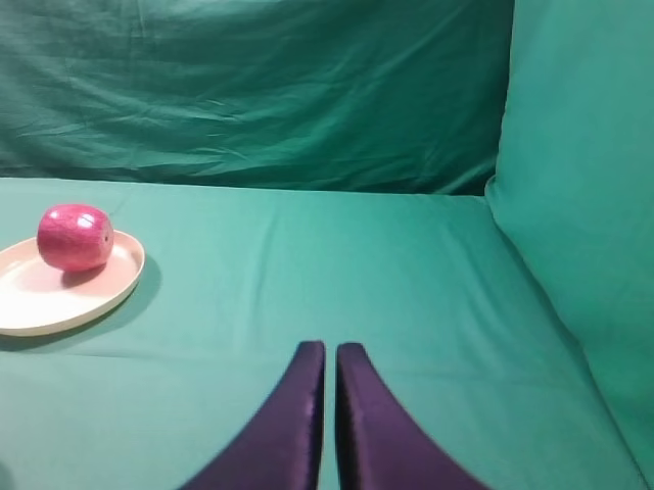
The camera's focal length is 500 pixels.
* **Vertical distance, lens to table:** 0.363 metres
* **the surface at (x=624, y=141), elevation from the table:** 0.208 metres
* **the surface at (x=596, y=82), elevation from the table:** 0.234 metres
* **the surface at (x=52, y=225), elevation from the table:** 0.080 metres
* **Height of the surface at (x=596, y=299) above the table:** 0.079 metres
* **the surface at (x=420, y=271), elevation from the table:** 0.000 metres
